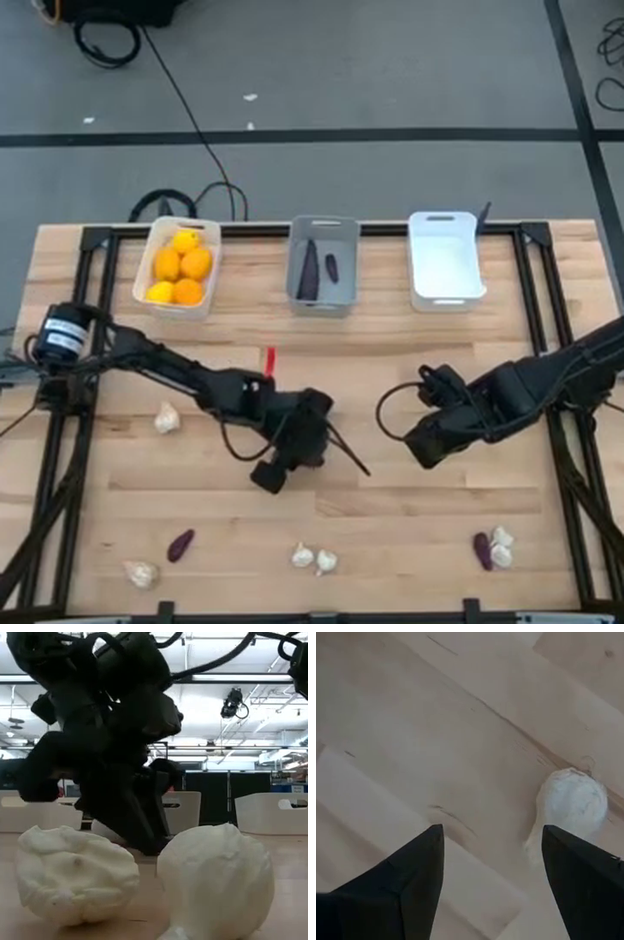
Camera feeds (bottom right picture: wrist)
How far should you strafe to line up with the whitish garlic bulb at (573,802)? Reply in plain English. The left-right offset of the whitish garlic bulb at (573,802) with respect to the end effector is 0.050 m right.
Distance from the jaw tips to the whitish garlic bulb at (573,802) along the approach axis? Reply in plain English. The gripper's remaining advance to be level with the whitish garlic bulb at (573,802) is 0.054 m.
